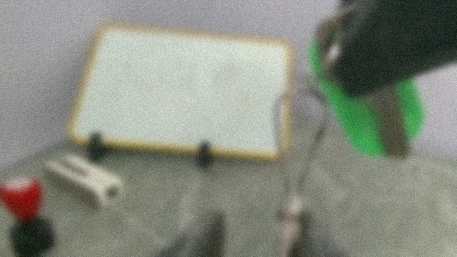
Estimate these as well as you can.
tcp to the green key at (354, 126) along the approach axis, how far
0.8 cm forward.
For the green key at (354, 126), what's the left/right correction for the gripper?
2.0 cm to the right or so.
